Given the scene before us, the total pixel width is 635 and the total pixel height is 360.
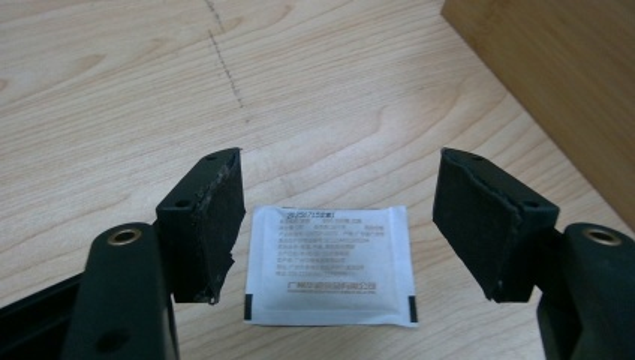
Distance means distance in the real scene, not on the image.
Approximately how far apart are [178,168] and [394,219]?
10.5 centimetres

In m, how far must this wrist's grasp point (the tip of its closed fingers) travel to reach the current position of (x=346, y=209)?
0.05

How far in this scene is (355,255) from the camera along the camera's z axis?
0.14m

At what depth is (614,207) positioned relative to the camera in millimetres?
153

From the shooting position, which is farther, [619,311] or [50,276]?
[50,276]

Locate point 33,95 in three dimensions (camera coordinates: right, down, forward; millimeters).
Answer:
(-150, -45, 171)

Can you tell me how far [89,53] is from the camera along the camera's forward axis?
0.19 meters

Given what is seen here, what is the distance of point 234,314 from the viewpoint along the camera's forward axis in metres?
0.13

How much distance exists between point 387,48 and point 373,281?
0.14 m

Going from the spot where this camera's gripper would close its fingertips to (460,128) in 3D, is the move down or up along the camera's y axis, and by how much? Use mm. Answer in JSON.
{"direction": "up", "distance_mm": 23}

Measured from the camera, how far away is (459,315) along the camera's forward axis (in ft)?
0.43

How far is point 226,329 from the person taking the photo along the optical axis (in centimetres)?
12.7

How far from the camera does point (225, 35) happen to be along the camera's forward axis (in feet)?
0.64

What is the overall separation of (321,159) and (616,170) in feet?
0.44

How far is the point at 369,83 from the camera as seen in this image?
7.23 inches

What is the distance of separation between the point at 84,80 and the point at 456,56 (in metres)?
0.21

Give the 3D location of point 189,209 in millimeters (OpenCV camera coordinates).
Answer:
(-25, 6, 64)

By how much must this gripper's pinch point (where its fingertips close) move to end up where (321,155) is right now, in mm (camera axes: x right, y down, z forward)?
(-3, -8, 54)

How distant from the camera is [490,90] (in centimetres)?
18.4

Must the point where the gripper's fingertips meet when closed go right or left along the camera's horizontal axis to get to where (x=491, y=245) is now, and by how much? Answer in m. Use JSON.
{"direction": "right", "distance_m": 0.031}

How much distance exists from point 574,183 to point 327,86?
5.32 inches

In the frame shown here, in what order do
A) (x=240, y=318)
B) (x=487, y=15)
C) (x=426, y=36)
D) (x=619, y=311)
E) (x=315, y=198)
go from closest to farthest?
(x=619, y=311)
(x=240, y=318)
(x=315, y=198)
(x=487, y=15)
(x=426, y=36)

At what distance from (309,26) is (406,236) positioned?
0.14 meters

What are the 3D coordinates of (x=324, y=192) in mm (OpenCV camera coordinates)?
(3, 6, 153)

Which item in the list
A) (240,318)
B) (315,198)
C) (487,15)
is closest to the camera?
(240,318)

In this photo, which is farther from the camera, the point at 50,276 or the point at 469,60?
the point at 469,60
